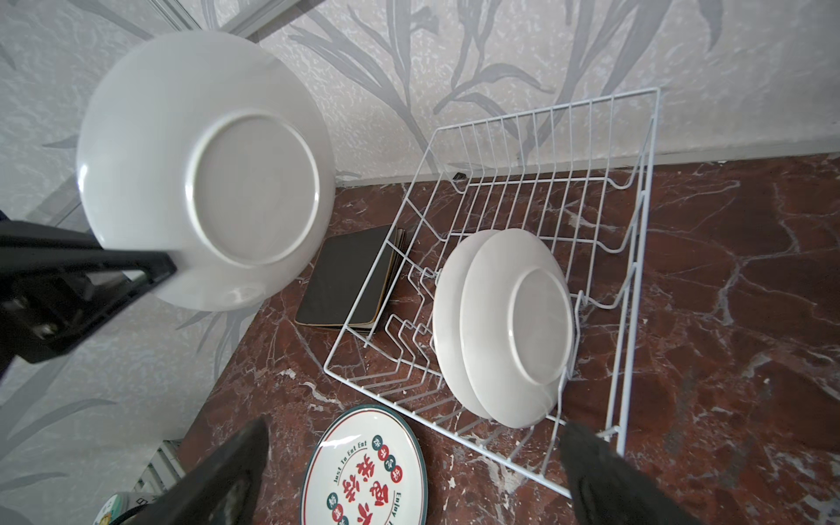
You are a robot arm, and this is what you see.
> In gripper coordinates, how is the round white plate at <365, 473> offset from the fingertips in centimetres? Reply in plain English.
5.7 cm to the left, 34.3 cm down and 18.6 cm forward from the fingertips.
